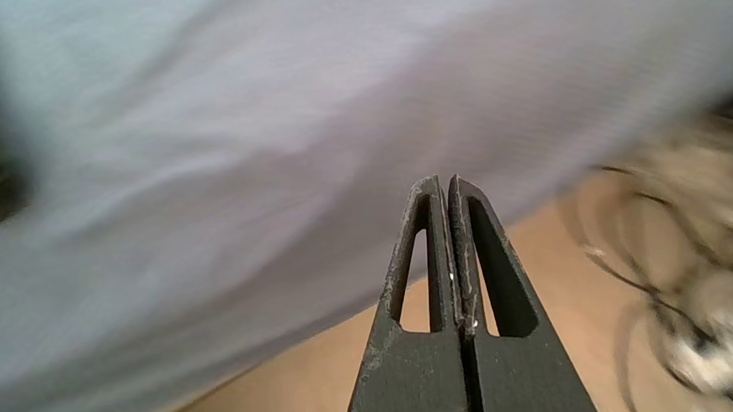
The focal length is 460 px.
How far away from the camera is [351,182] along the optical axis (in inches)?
13.22

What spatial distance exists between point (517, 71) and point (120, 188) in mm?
304

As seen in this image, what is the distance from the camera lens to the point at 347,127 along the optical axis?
1.132 ft

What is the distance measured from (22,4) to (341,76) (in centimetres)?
26.9

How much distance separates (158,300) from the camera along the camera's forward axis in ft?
1.01

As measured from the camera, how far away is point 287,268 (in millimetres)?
332

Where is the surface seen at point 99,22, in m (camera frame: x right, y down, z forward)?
(-0.213, -0.147, 0.385)

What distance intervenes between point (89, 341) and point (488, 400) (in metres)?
0.30

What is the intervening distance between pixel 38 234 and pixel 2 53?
6.19 inches

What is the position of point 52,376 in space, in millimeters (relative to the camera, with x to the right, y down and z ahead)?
(-188, 103, 291)

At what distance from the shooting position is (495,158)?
369mm

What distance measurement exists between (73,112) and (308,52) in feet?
0.57

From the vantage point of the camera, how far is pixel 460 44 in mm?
370

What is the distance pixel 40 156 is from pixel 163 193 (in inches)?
3.42

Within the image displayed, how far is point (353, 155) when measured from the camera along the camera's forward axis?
0.34m

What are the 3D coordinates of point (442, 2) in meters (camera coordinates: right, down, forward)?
(0.065, -0.173, 0.387)

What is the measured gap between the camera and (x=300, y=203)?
1.068 ft

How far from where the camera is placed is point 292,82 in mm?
358
